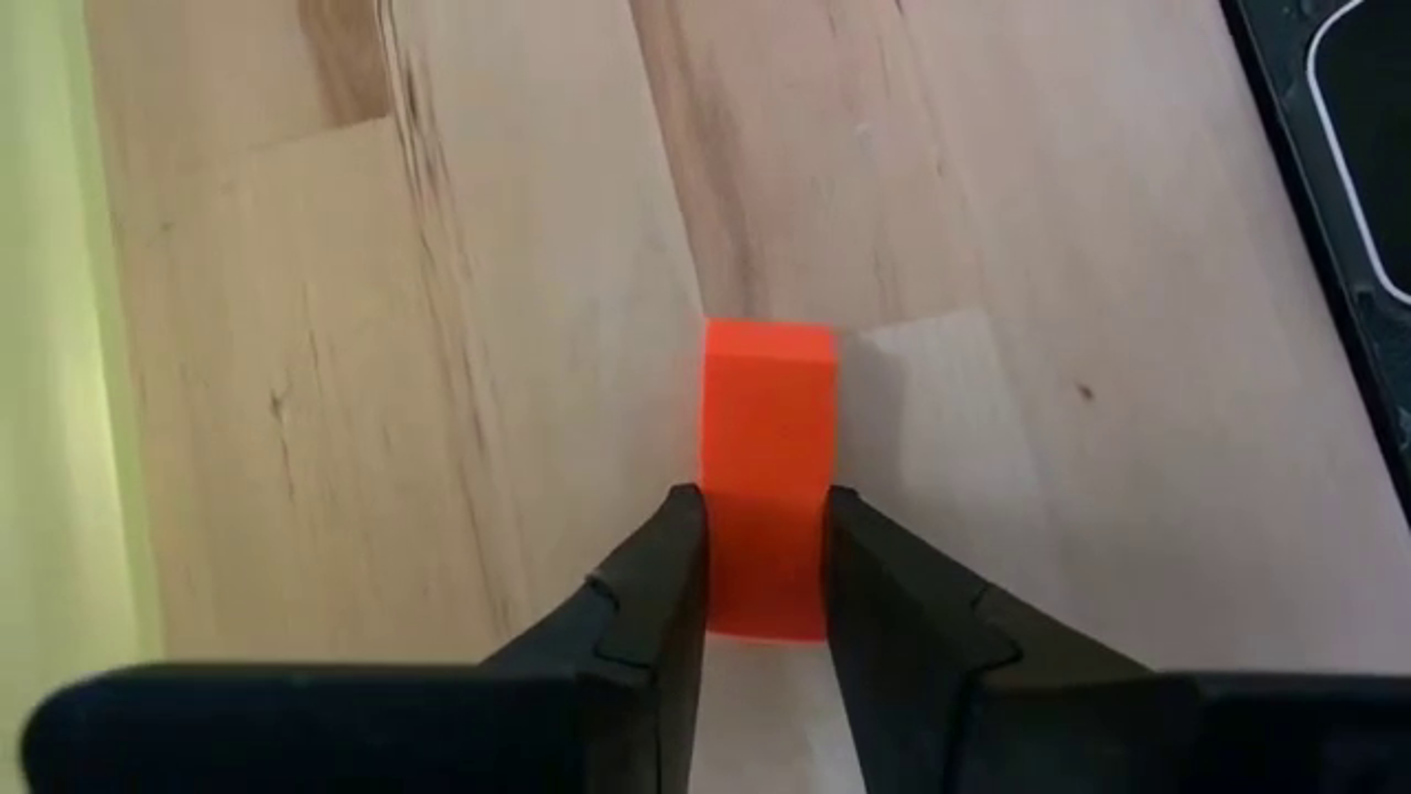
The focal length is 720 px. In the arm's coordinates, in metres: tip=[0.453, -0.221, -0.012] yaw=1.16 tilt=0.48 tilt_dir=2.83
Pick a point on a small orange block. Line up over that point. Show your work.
Small orange block: at (768, 431)
Going straight down, the gripper lands at: (776, 527)
Offset right in the picture ≈ -0.002 m
Offset up in the picture ≈ 0.014 m
Picture right, in the arm's axes = (cos(yaw), sin(yaw)) = (cos(1.16), sin(1.16)) = (0.399, 0.917)
Picture up, in the arm's axes = (-sin(yaw), cos(yaw)) = (-0.917, 0.399)
Move = offset right × picture right + offset up × picture up = -0.002 × (0.399, 0.917) + 0.014 × (-0.917, 0.399) = (-0.014, 0.004) m
New position = tip + move = (0.453, -0.221) + (-0.014, 0.004) = (0.439, -0.217) m
Distance to move = √((-0.014)² + 0.004²) = 0.015 m
Lined up before moving (within 0.02 m)? 0.015 < 0.02, so yes
